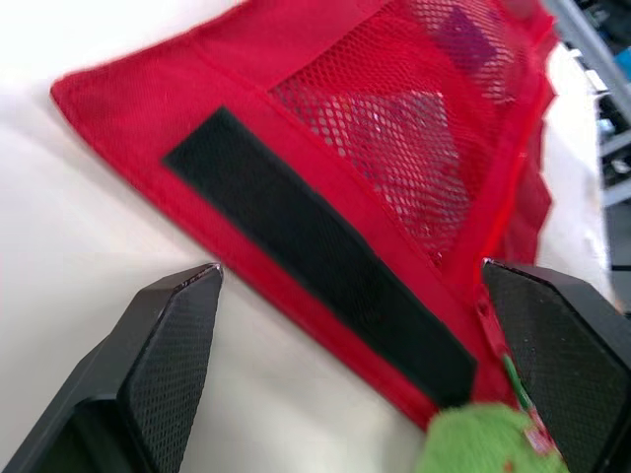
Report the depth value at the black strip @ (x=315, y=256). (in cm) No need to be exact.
I'd say 11 centimeters.
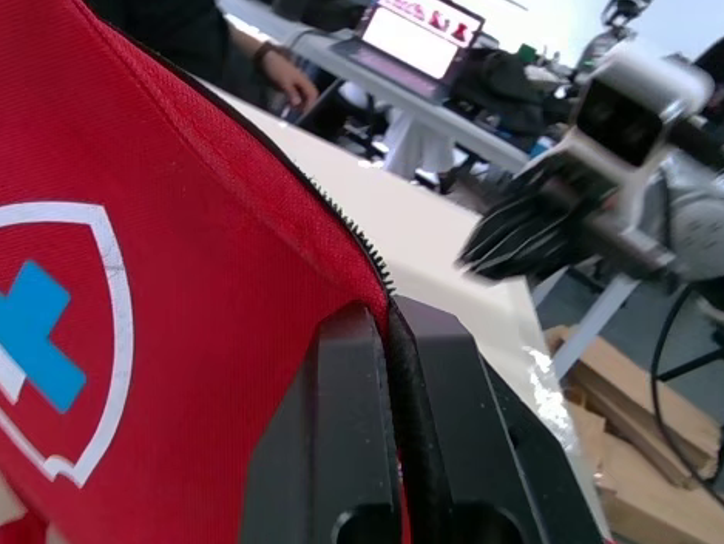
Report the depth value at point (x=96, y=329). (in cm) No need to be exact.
I'd say 14 centimeters.
